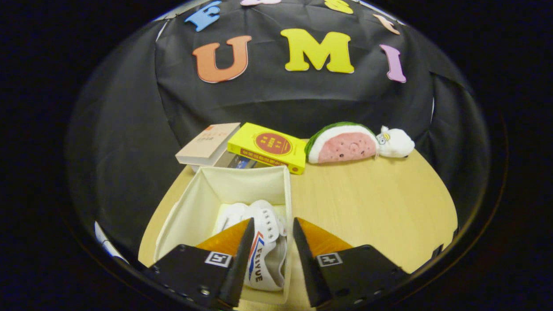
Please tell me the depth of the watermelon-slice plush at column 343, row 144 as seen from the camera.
44.4 cm
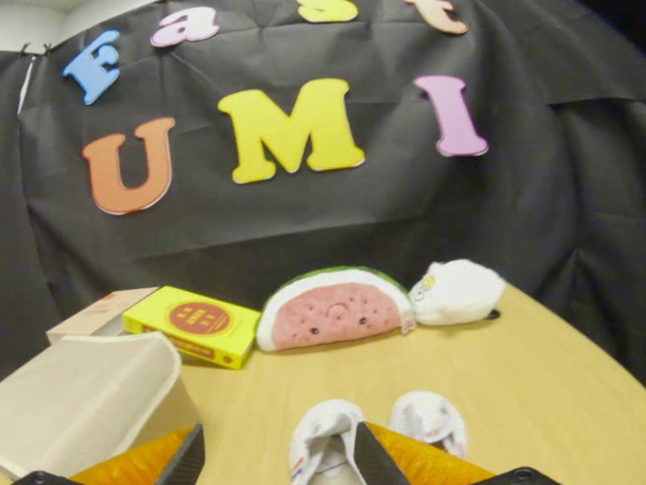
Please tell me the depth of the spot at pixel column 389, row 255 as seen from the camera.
87.6 cm
